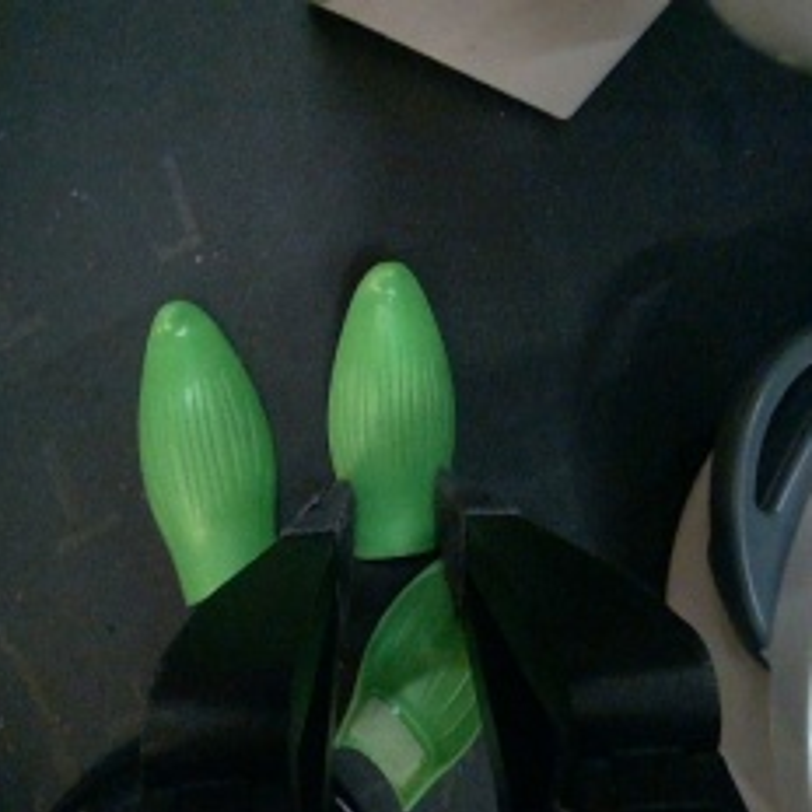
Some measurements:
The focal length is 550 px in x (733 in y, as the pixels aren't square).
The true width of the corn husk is 1.2 inches.
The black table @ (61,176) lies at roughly 5.4 inches from the camera.
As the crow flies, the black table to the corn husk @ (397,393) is 3.7 inches.
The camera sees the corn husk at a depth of 5.2 inches.
